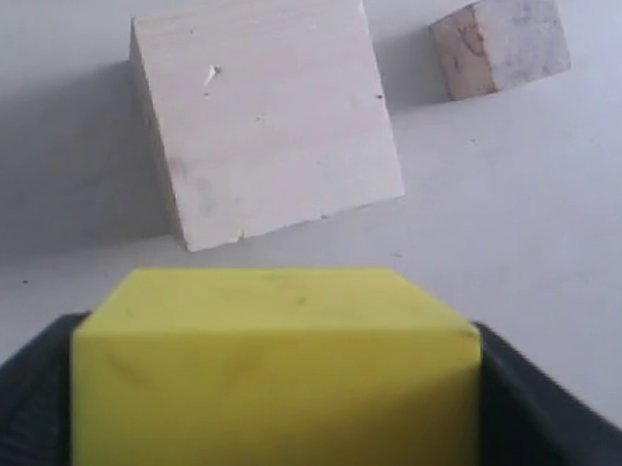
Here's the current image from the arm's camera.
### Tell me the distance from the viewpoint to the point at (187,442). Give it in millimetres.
101 mm

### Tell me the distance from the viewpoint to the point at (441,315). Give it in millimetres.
114 mm

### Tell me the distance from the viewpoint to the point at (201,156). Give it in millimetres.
224 mm

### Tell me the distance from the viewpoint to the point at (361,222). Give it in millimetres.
326 mm

